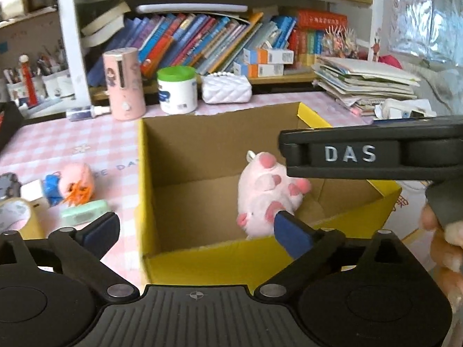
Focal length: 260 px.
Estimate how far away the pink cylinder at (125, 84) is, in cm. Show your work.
Real size ≈ 8.6 cm
Endpoints: (106, 87), (142, 82)
Apparent size = √((142 - 106)² + (87 - 82)²) = 36 px
Depth = focal length × real size / apparent size = 260 × 8.6 / 36 = 62.1 cm
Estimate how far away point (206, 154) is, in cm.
38.9
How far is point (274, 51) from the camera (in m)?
0.717
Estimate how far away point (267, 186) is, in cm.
29.1
